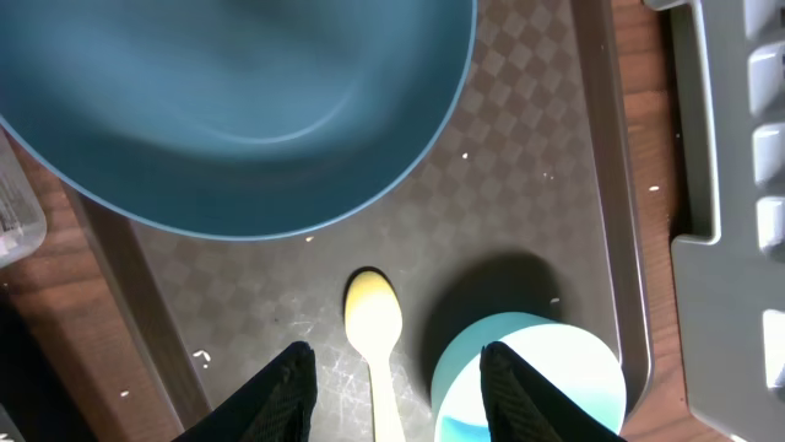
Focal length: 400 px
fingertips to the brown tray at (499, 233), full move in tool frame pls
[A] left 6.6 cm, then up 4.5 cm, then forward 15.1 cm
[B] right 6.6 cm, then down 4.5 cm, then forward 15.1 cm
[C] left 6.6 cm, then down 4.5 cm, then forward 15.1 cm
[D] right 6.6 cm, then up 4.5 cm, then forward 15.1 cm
[B]
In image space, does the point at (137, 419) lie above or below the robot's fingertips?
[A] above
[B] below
[B]
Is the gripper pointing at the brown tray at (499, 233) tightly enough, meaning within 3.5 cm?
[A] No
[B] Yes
[A]
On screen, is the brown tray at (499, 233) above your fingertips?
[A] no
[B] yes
[B]
